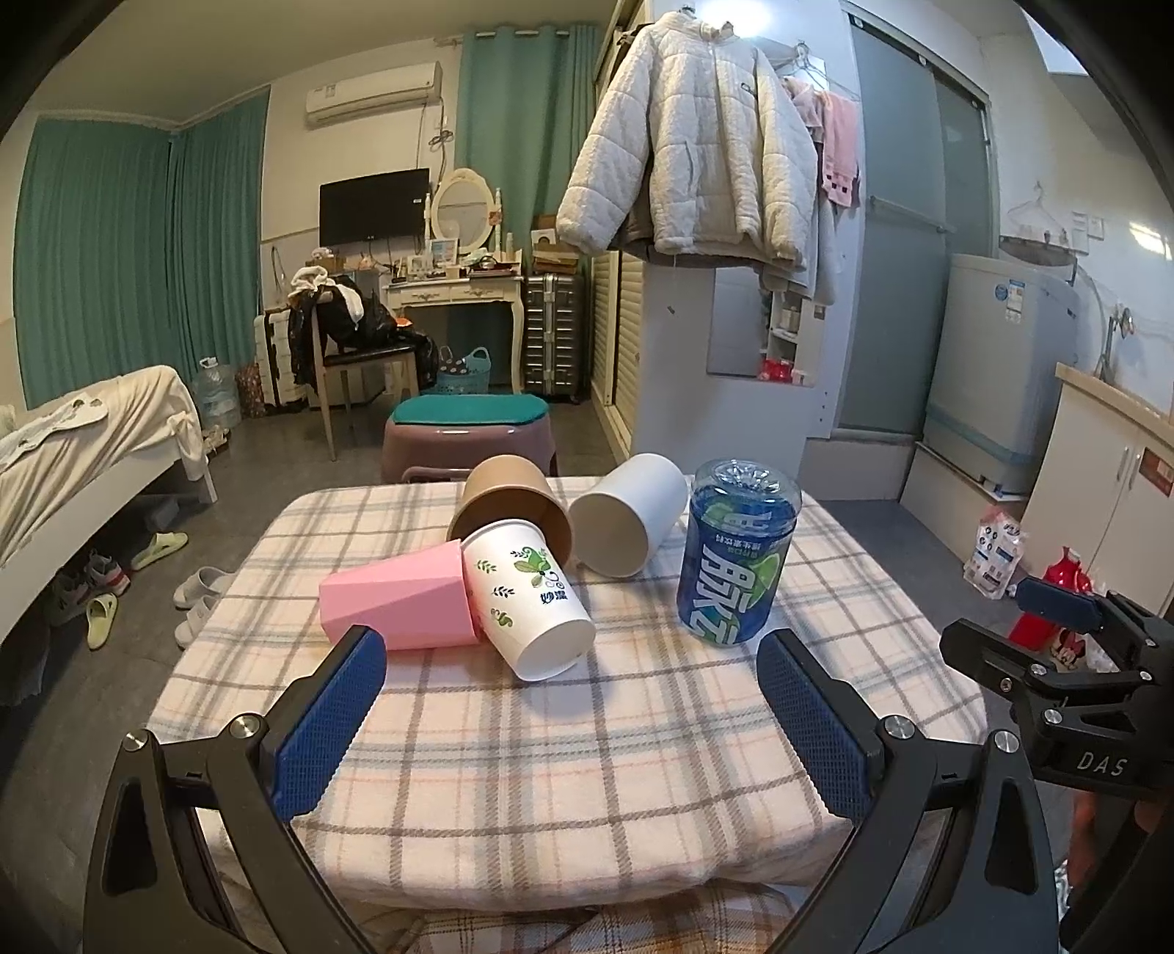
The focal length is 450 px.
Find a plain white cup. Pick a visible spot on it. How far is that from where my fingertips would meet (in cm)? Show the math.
Where the fingertips would meet: at (569, 620), depth: about 13.1 cm
Plain white cup: at (621, 521), depth: about 32.2 cm
Forward = object depth - fingertip depth = 32.2 - 13.1 = 19.1 cm
Right of the fingertips: about 3.7 cm
Down from the fingertips: about -2.1 cm
Total distance = sqrt(forward^2 + right^2 + down^2) = sqrt(19.1^2 + 3.7^2 + (-2.1)^2) = 19.6 cm
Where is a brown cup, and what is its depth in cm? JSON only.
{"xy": [503, 488], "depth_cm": 29.3}
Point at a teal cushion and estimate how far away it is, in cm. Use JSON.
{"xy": [430, 409], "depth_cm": 86.2}
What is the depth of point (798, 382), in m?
1.329
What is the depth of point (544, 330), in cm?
225.0
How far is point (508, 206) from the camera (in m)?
2.239
